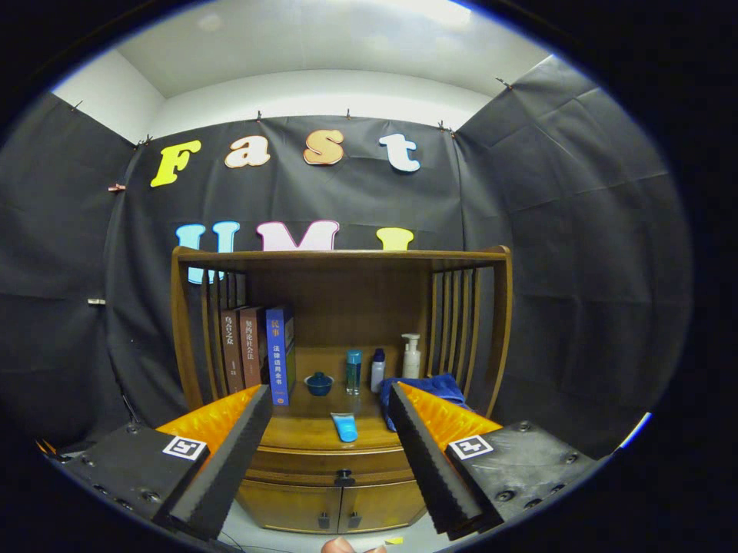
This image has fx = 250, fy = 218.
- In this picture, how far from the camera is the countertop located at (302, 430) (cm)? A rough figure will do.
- 39 cm.
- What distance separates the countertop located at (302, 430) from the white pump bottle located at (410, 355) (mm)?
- 336 mm.
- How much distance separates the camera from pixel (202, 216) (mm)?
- 919 mm.
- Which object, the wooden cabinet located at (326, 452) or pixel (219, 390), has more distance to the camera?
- Pixel (219, 390).
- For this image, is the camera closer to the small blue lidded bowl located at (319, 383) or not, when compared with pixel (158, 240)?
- Yep.
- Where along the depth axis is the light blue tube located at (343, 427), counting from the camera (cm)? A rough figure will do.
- 39 cm.
